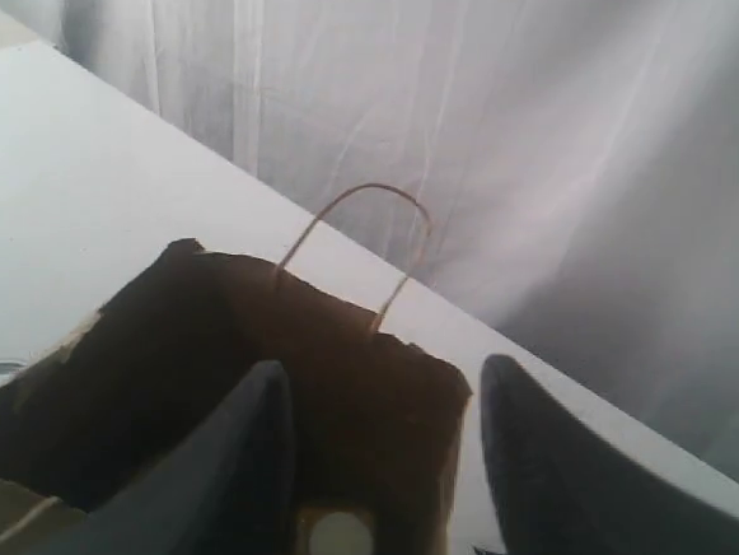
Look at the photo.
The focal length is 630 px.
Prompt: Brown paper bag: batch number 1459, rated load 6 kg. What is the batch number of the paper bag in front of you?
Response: The paper bag's batch number is 1459.

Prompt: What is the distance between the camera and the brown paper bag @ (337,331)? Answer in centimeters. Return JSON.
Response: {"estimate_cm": 36.1}

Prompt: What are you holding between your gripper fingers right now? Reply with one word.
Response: Nothing

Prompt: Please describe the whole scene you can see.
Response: An open brown paper bag with a thin looped handle sits on a white surface, with something pale and round partly visible at its bottom edge. Behind the surface hangs a pale grey, wrinkled curtain-like sheet. Two dark, blurry gripper fingers reach in from the bottom of the view.

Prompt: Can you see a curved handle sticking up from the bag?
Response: Yes, a thin looped one

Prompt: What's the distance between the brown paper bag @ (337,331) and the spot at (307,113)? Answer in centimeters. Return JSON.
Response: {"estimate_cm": 59.1}

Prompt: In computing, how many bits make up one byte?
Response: Eight bits

